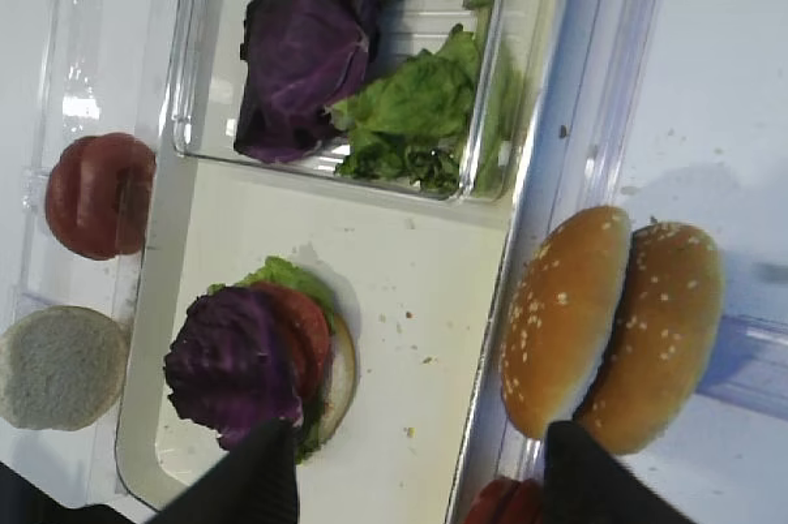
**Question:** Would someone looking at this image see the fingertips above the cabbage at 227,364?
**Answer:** No

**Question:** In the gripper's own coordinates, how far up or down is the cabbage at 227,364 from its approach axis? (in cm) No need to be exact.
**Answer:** Down: 8 cm

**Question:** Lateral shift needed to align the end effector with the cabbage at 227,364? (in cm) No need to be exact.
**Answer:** Left: 10 cm

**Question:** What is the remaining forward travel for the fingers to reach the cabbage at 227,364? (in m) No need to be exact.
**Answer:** 0.19 m

